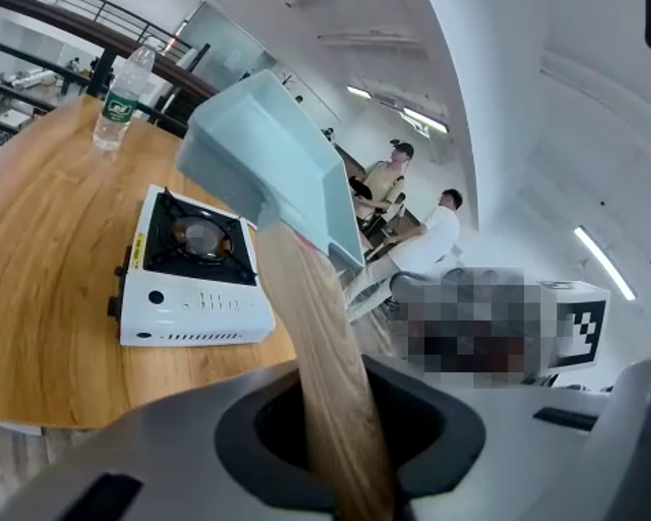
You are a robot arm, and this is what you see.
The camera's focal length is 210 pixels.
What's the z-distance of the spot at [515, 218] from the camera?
296.1 cm.

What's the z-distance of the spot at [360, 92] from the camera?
438.2 cm.

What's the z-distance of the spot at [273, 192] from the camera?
11.5 cm.

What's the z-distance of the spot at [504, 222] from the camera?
309.5 cm.

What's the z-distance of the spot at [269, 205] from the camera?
11.4 cm.

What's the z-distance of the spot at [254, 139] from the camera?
16.9 cm.

